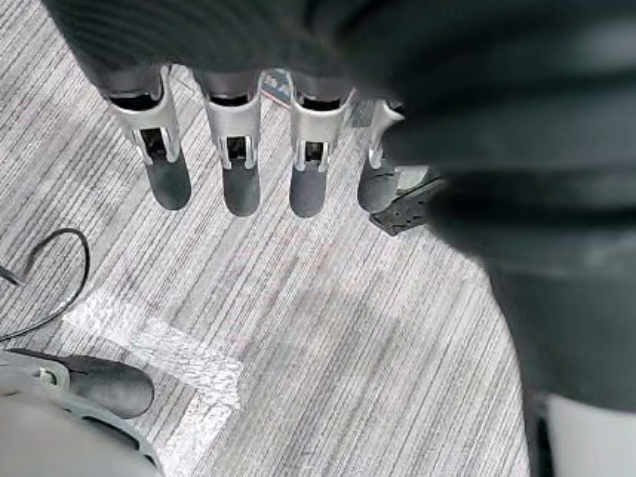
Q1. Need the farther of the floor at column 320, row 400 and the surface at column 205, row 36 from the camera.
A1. The floor at column 320, row 400

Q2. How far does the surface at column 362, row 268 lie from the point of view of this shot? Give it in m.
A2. ~0.671 meters

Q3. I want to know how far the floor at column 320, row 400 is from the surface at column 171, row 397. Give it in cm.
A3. ~20.6 centimeters

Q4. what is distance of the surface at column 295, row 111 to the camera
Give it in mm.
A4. ~145 millimeters

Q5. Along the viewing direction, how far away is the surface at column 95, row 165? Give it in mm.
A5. ~568 millimeters

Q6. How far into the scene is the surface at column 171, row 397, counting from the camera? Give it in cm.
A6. ~55.0 centimeters

